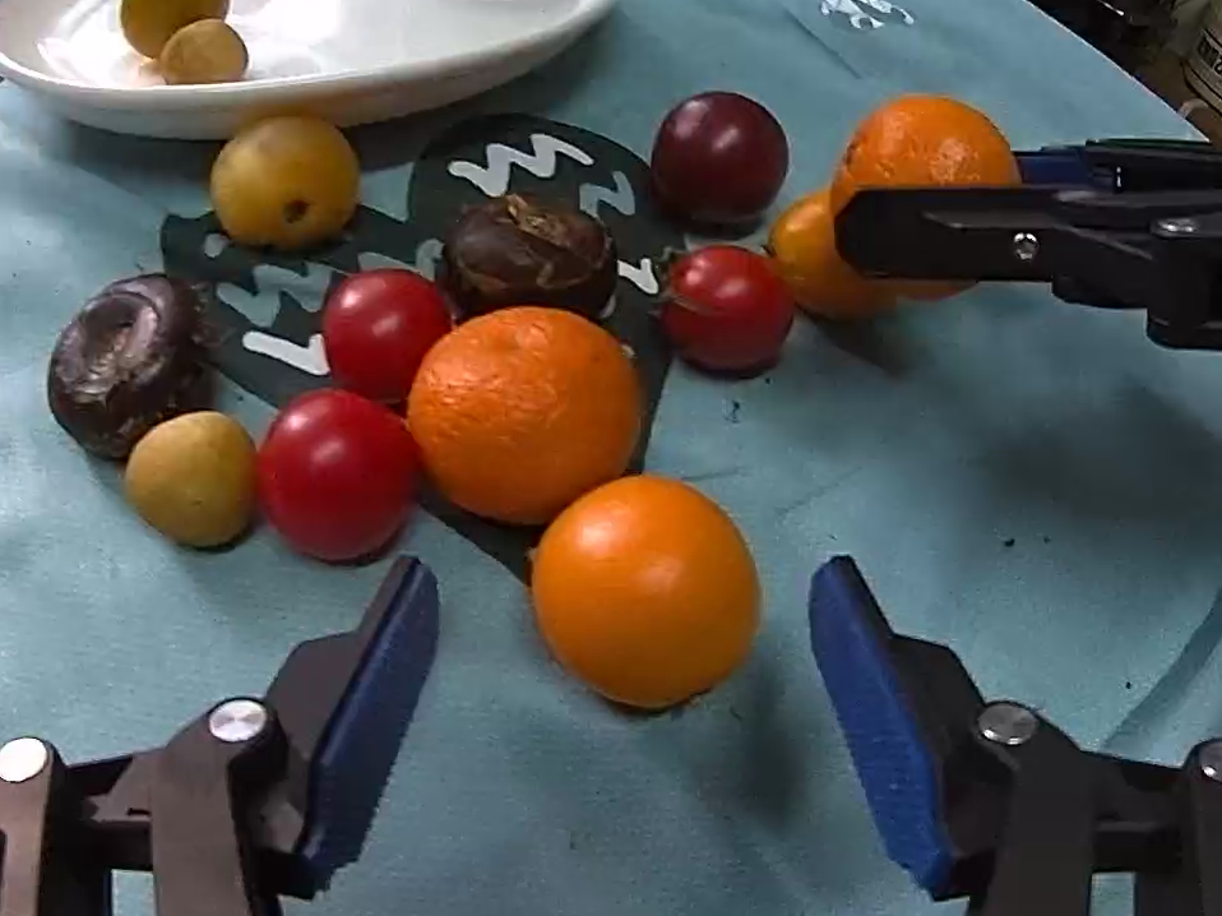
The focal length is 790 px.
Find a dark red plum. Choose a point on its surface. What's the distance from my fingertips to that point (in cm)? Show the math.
Where the fingertips would meet: at (621, 572), depth ~ 13.1 cm
Dark red plum: at (718, 157), depth ~ 20.6 cm
Ahead = object depth - fingertip depth = 20.6 - 13.1 = 7.5 cm
Right of the fingertips ~ 2.6 cm
Down from the fingertips ~ -9.2 cm
Distance = sqrt(ahead**2 + right**2 + down**2) = sqrt(7.5**2 + 2.6**2 + (-9.2)**2) = 12.2 cm
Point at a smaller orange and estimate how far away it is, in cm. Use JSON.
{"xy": [646, 590], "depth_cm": 11.6}
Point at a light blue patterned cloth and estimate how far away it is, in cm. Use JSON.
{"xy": [943, 452], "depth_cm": 18.6}
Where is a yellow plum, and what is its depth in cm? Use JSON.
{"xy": [283, 181], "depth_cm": 17.4}
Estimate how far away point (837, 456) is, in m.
0.180
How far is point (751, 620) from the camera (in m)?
0.125
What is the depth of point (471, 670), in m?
0.132
